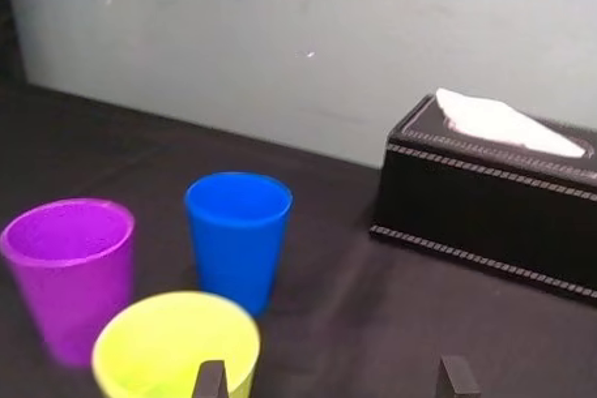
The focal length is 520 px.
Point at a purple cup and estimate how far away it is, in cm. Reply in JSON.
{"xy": [68, 266], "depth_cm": 24.1}
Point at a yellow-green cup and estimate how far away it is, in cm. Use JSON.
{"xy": [167, 347], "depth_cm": 23.4}
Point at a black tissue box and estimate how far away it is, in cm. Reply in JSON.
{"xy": [531, 218], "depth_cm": 37.0}
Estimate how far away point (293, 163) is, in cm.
55.3
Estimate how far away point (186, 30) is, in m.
0.876
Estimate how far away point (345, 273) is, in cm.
39.5
